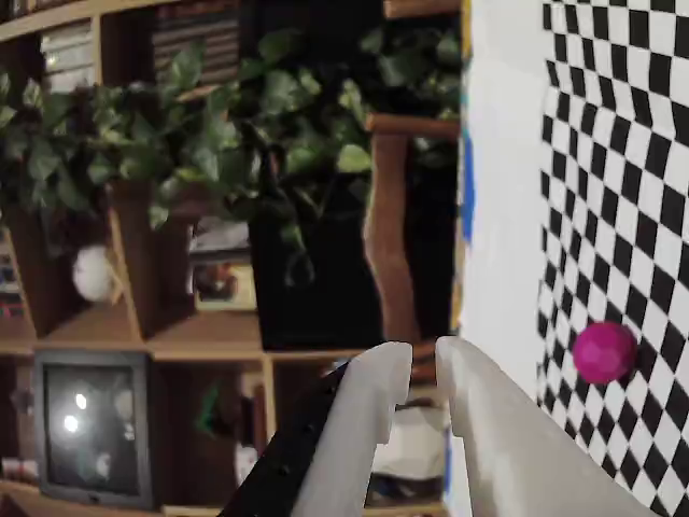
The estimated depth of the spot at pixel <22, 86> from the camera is 1096 mm.
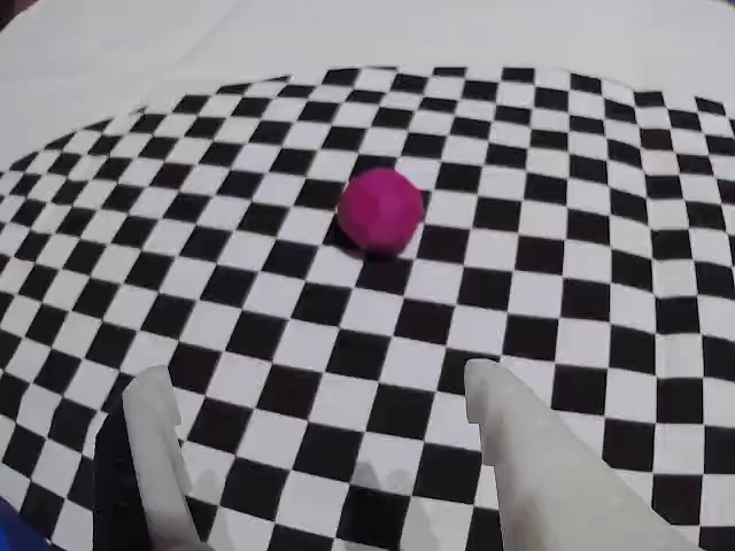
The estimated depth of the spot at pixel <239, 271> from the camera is 252 mm.
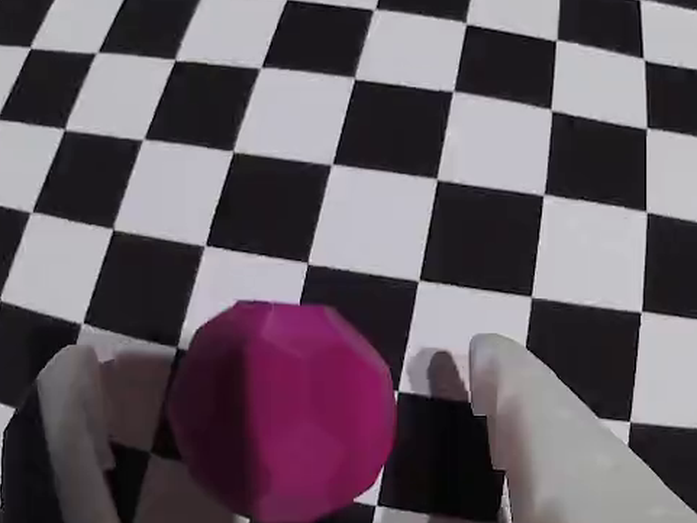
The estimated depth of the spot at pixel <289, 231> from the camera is 146 mm.
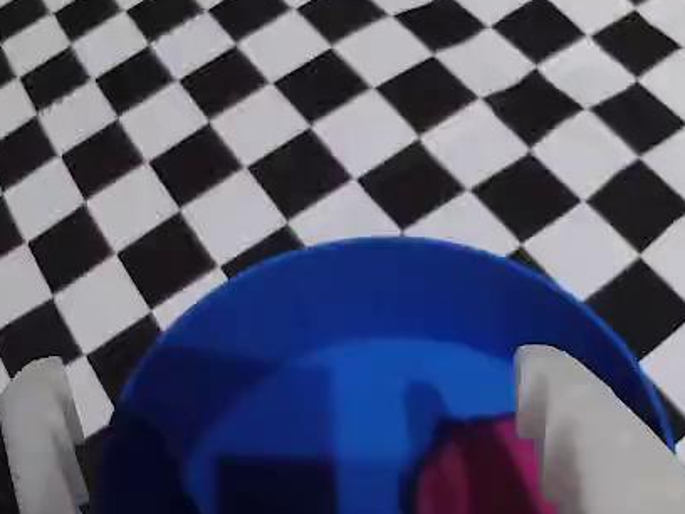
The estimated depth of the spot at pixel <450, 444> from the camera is 174 mm.
